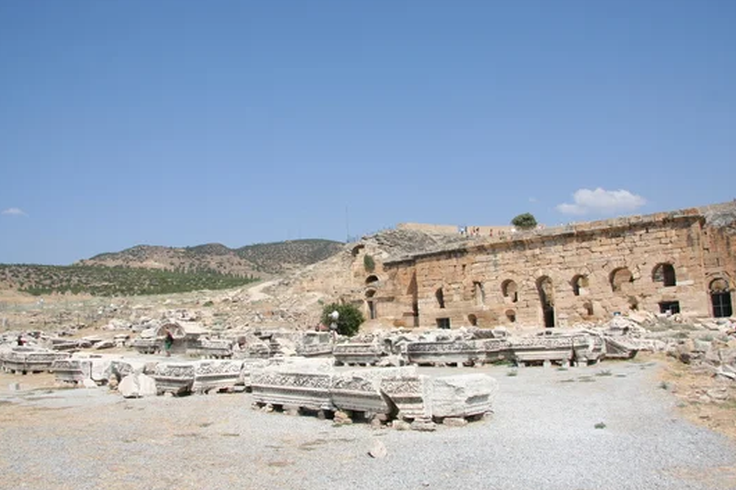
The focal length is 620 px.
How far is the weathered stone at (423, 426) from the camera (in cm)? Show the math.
Endpoints: (410, 424), (436, 426)
Actual span ≈ 31.1 cm
Span in the image = √((436 - 410)² + (426 - 424)²) = 26 px
Distance = focal length · actual span / span in the image = 620 · 31.1 / 26 = 741.6 cm
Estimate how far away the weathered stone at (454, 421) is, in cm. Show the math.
Endpoints: (442, 421), (467, 421)
Actual span ≈ 30.9 cm
Span in the image = 467 - 442 = 25 px
Distance = focal length · actual span / span in the image = 620 · 30.9 / 25 = 766.3 cm
